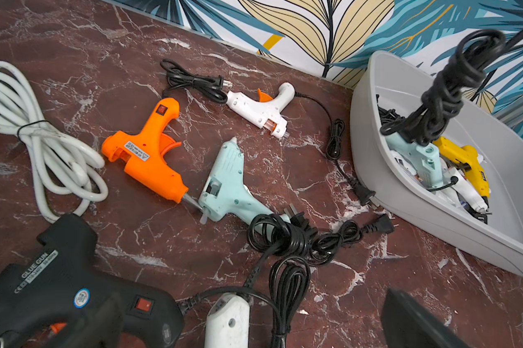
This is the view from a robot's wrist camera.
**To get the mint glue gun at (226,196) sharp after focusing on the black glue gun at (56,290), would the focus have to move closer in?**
No.

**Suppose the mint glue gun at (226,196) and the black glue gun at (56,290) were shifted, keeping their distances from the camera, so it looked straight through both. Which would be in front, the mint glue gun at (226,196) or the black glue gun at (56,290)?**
The black glue gun.

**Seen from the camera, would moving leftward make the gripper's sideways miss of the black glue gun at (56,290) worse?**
No.

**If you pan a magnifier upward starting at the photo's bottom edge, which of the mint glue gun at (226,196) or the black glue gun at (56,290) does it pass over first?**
The black glue gun.

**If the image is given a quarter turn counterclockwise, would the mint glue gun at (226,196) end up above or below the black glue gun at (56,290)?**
Above.

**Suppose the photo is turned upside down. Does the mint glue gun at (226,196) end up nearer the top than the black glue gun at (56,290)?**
No.

